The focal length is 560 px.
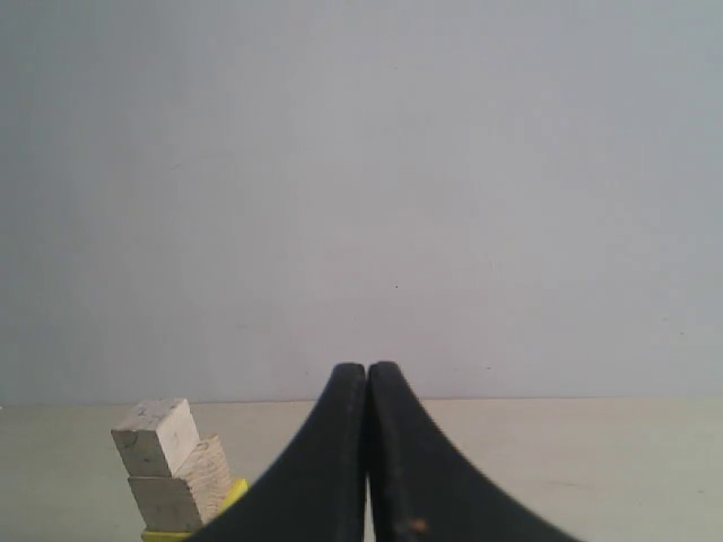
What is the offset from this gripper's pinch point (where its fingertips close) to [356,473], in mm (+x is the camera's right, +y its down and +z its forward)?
(-2, -2, -41)

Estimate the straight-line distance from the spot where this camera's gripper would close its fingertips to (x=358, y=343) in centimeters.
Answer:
60.9

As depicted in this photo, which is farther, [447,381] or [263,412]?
[263,412]

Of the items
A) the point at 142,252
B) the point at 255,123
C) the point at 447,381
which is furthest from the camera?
the point at 142,252

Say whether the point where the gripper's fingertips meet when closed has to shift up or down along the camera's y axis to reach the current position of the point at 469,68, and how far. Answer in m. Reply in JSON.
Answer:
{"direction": "up", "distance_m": 0.214}

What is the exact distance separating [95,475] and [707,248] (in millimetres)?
770

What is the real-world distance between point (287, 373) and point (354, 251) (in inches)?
8.69

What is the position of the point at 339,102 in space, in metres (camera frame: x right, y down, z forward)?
(-0.022, -0.161, 0.607)

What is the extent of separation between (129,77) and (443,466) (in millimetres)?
698

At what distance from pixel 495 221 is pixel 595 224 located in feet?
0.329

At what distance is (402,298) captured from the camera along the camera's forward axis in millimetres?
679

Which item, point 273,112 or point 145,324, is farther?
point 145,324

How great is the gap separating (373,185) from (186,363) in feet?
1.342

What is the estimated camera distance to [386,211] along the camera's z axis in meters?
0.641

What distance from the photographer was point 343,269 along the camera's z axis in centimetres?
68.7

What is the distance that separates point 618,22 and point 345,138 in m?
0.286

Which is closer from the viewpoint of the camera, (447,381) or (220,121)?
(220,121)

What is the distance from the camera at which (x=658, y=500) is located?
0.502m

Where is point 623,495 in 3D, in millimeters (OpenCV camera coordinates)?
(242, 226, 517)

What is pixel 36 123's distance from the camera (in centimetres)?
73.3

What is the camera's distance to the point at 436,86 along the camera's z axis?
57.2 centimetres

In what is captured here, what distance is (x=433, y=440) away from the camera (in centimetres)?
8.5

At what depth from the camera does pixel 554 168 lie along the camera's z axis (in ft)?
1.869

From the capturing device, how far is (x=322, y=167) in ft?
2.106

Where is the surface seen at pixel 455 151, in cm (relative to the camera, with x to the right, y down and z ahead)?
(10.2, -10.4, 59.1)

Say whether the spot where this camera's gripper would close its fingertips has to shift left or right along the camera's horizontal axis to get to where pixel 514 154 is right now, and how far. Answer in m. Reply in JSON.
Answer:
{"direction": "right", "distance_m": 0.158}

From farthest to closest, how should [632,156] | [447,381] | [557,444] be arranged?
[447,381]
[557,444]
[632,156]
